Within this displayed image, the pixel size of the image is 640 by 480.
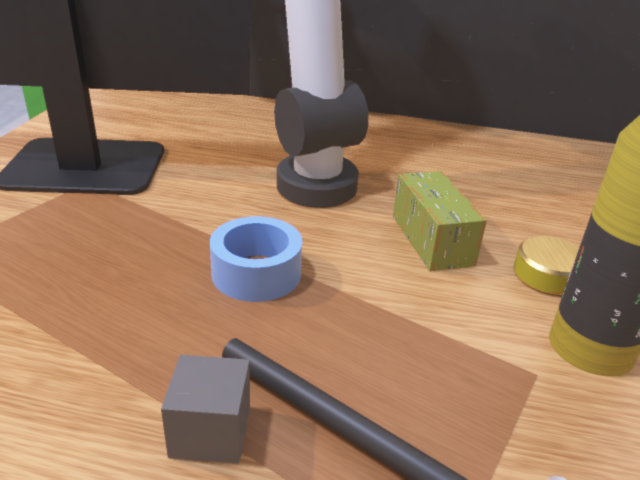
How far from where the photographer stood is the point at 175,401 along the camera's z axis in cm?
47.0

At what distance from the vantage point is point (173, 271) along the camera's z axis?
2.330 feet

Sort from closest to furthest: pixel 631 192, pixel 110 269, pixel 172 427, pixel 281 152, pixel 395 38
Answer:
pixel 172 427
pixel 631 192
pixel 110 269
pixel 281 152
pixel 395 38

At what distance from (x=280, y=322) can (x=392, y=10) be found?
0.683 m

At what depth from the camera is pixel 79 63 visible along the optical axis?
80.9 cm

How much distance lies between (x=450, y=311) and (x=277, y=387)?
23.5cm

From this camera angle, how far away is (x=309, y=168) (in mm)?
848

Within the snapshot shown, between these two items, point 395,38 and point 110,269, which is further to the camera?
point 395,38

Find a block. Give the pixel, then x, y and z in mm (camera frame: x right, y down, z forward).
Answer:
[207,409], at (-88, 132, 465)

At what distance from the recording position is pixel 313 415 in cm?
52.5

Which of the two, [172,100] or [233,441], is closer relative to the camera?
[233,441]

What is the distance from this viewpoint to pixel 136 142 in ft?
3.227

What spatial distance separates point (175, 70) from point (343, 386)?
51.7 cm

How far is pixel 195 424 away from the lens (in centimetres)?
47.0

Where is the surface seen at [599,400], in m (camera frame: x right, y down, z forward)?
(0.270, 0.155, 0.575)

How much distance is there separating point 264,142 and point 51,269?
44.8 centimetres

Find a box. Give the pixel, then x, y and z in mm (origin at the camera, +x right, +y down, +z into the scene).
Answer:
(438, 220), at (141, -23, 709)

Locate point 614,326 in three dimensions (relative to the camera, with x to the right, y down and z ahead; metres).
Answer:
(0.282, 0.083, 0.569)

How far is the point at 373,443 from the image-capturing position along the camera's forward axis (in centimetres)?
49.3
